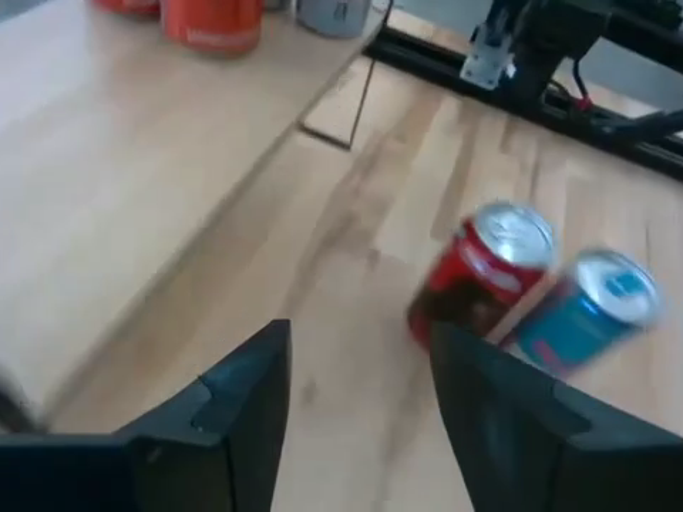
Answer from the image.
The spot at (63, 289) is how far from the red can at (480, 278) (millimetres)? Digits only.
225
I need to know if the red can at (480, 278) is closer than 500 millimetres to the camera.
Yes.
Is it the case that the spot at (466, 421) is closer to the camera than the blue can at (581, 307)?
Yes.
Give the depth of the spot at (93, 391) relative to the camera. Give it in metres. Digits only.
0.294
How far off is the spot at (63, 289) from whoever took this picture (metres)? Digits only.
0.179
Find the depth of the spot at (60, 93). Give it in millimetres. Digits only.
250
